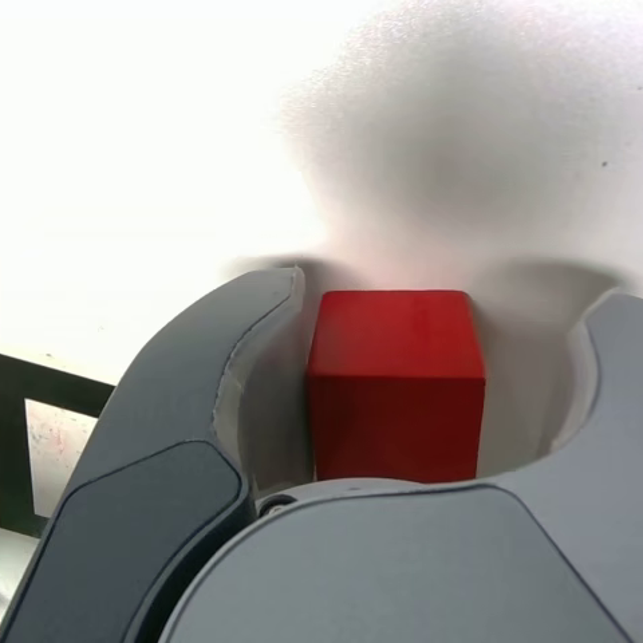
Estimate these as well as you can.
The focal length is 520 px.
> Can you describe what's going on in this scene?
A grey gripper is open around a red block resting on a pale, brightly lit surface. Soft shadows fall on the surface beyond the block, and part of a black-edged shape with a pale middle shows at the left edge.
> What's the grasp width for the red cube @ (395,383)? Round it. Use a full sentence.
The physical width of the red cube @ (395,383) comes out to 0.04 m.
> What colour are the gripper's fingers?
The gripper's fingers are grey.
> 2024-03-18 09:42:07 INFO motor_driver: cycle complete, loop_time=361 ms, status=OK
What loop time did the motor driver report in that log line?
The motor driver reported a loop time of 361 ms.
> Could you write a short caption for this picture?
A red block sits between the open jaws of a grey gripper on a pale surface.
